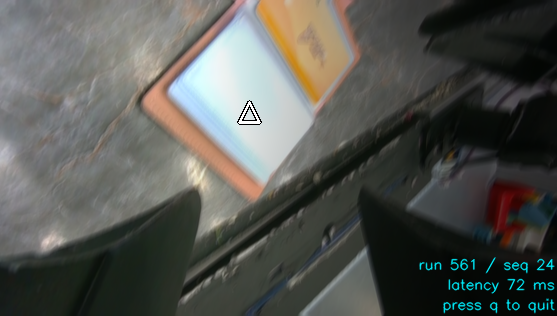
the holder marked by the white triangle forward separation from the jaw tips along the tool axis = 0.061 m
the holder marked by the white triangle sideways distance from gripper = left by 0.019 m
